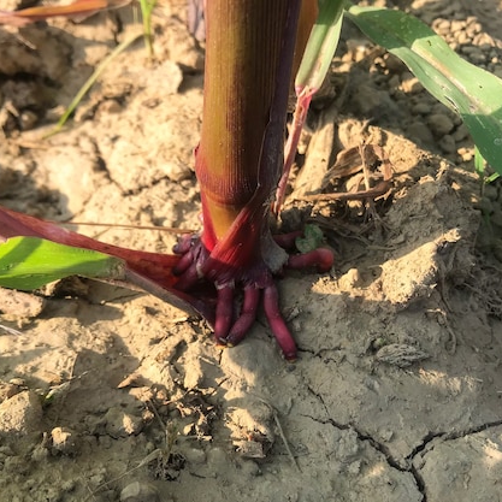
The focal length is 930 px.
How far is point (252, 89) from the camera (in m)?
0.24
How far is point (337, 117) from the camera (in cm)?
32.6
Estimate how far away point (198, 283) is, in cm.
29.1
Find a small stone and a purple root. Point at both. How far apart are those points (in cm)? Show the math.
Small stone: pixel (16, 303), depth ≈ 29.1 cm
Purple root: pixel (248, 285), depth ≈ 28.9 cm
Offset across the image ≈ 7.3 cm
Depth offset = 29.1 − 28.9 = 0.2 cm
Total distance = √(offset across the image² + depth offset²) = √(7.3² + 0.2²) = 7.3 cm
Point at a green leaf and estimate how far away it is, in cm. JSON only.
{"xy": [497, 128], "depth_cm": 27.3}
